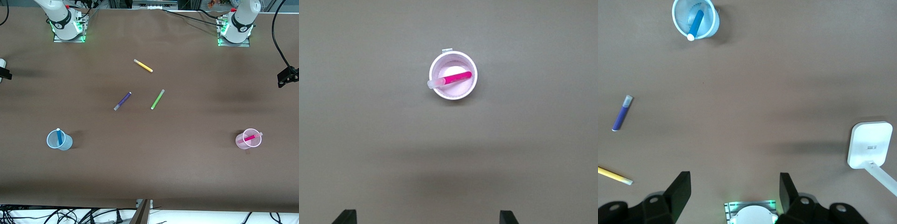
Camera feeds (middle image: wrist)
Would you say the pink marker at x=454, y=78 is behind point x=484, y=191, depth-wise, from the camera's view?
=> no
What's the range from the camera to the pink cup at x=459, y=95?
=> 51.6cm
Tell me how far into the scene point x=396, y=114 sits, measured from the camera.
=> 55.6cm
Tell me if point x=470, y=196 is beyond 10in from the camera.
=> yes
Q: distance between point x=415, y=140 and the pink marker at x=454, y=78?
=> 17.5cm
